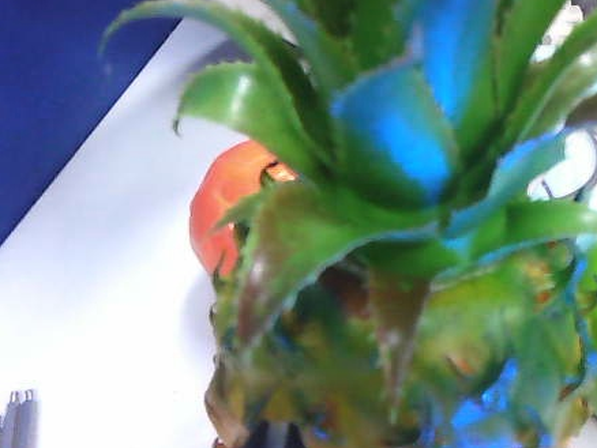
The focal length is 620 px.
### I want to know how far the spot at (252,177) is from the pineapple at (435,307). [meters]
About 0.124 meters

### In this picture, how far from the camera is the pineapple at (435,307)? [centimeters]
About 11.3 centimeters

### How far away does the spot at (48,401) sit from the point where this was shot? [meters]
About 0.243 meters

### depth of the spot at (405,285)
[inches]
About 4.2 inches

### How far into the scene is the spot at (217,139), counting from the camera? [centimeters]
About 36.8 centimeters

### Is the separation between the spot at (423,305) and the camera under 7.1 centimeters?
No

